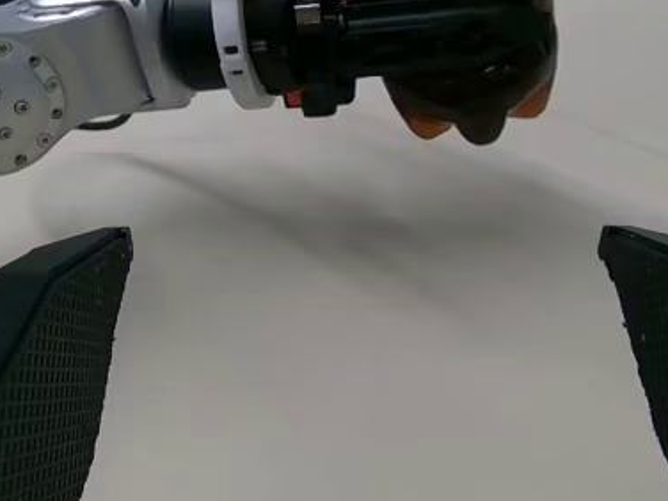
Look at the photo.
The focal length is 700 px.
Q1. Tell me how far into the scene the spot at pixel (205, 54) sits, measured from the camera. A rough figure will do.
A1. Estimated at 25 cm.

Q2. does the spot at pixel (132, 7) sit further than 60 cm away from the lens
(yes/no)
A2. No.

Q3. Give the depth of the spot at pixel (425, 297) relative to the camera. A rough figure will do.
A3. It's roughly 29 cm from the lens.

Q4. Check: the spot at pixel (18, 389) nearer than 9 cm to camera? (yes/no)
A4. Yes.

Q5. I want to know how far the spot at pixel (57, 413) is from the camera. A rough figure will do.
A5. The spot at pixel (57, 413) sits about 7 cm away.

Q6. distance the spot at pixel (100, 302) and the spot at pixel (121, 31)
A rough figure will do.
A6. My estimate is 19 cm.

